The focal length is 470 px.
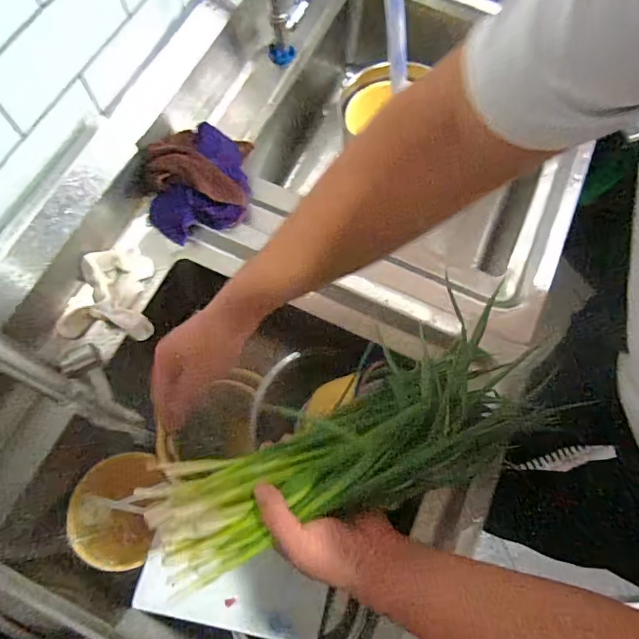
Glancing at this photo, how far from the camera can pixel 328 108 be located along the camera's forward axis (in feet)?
3.130

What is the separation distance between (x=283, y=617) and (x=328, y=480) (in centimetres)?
32.2

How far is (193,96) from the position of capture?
700mm

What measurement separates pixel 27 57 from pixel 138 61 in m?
0.156

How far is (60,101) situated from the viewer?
51.7cm

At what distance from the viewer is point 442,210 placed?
403 mm

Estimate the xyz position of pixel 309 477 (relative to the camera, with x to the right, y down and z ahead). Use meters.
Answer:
(-0.009, 0.137, 0.401)

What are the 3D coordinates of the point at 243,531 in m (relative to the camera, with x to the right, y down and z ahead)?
(-0.066, 0.185, 0.404)

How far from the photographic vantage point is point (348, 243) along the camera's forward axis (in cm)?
41.8

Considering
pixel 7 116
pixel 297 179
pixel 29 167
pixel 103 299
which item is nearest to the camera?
pixel 7 116

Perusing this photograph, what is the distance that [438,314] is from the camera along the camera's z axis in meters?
0.597

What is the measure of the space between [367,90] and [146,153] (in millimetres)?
472

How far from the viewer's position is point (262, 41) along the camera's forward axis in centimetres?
78.4

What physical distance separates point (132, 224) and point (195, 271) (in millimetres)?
103

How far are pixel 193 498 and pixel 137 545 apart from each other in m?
0.268

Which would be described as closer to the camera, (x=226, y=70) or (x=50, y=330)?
(x=50, y=330)

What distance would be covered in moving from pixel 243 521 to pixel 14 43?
49.2 cm

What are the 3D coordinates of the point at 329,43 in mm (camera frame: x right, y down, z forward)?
(19, -540, 921)

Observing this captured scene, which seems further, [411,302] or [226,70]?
[226,70]

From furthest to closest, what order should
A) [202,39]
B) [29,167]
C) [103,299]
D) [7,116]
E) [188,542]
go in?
[202,39] → [103,299] → [29,167] → [7,116] → [188,542]

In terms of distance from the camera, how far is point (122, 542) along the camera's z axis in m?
0.605

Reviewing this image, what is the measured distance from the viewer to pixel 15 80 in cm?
46.0

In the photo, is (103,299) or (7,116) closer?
(7,116)
